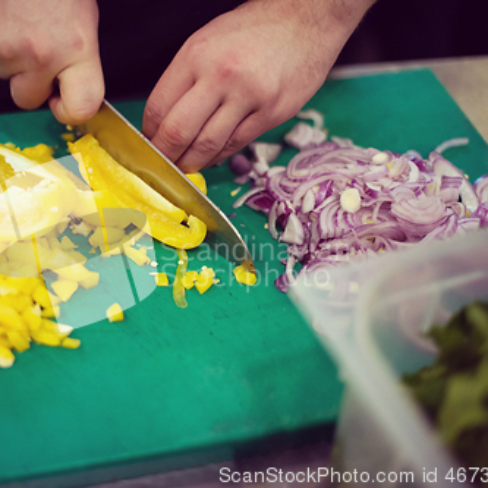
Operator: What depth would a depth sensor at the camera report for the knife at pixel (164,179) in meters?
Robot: ~0.495 m.
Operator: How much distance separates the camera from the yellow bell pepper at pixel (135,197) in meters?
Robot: ~0.509 m.
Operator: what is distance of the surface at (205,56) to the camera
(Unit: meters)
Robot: ~0.483 m.
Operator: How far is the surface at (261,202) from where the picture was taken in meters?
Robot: ~0.527 m.
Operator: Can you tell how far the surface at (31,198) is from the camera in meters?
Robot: ~0.463 m.
